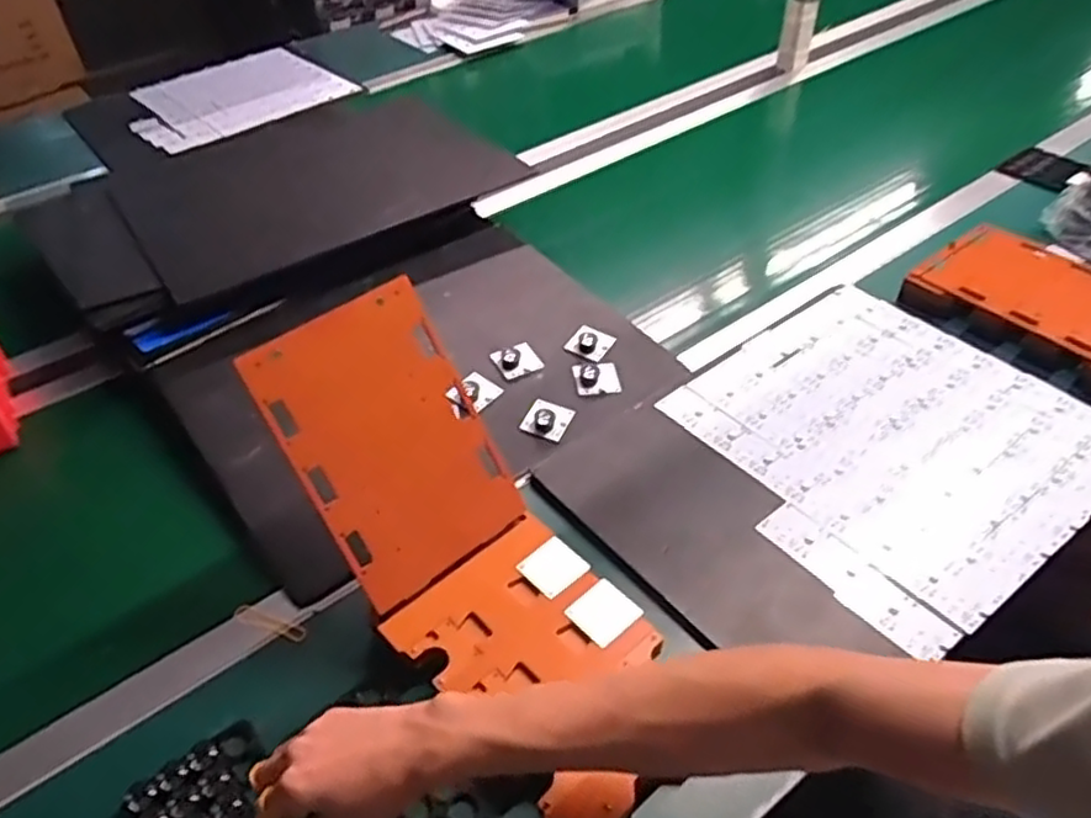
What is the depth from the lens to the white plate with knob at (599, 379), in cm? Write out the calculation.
Edge pixels: (573, 376), (619, 376)
Actual size parallel to the image plane ≈ 5.1 cm
Size in pixels = 619 - 573 = 46 px
Focal length ≈ 800 px
Distance = focal length · actual size / size in pixels = 800 · 5.1 / 46 = 88.7 cm
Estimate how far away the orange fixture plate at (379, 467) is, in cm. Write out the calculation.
Edge pixels: (318, 316), (453, 567)
Actual size parallel to the image plane ≈ 24.0 cm
Size in pixels = √((453 - 318)² + (567 - 316)²) = 285 px
Distance = focal length · actual size / size in pixels = 800 · 24.0 / 285 = 67.4 cm
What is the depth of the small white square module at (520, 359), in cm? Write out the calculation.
Edge pixels: (496, 368), (537, 354)
Actual size parallel to the image plane ≈ 4.9 cm
Size in pixels = √((537 - 496)² + (368 - 354)²) = 43 px
Distance = focal length · actual size / size in pixels = 800 · 4.9 / 43 = 91.2 cm
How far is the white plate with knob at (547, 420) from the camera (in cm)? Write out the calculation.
Edge pixels: (526, 413), (567, 428)
Actual size parallel to the image plane ≈ 4.7 cm
Size in pixels = √((567 - 526)² + (428 - 413)²) = 44 px
Distance = focal length · actual size / size in pixels = 800 · 4.7 / 44 = 85.5 cm
